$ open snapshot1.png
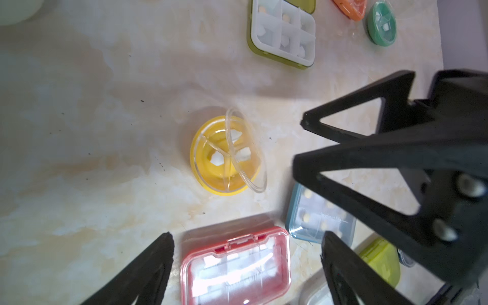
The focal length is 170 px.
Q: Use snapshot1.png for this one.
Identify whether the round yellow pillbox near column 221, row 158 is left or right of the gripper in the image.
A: left
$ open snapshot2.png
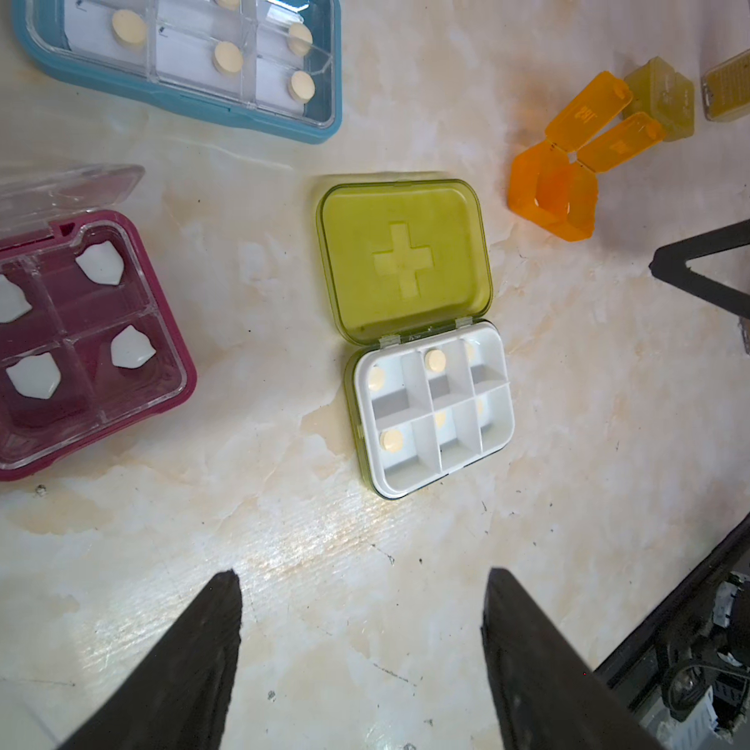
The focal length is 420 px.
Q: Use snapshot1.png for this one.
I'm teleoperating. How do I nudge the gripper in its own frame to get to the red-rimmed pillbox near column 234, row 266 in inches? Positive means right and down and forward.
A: [-0.4, +3.6, +1.7]
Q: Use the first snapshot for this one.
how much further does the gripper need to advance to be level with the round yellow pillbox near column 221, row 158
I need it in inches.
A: 3.7
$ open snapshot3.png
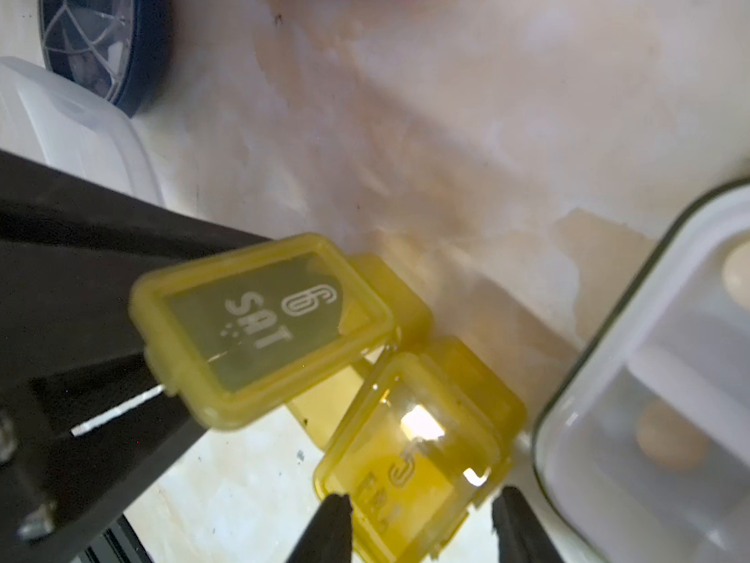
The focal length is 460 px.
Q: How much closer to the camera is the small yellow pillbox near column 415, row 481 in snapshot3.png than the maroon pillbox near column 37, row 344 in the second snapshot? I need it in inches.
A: 1.8
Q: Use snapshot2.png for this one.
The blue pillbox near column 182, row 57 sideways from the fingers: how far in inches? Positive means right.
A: -2.6
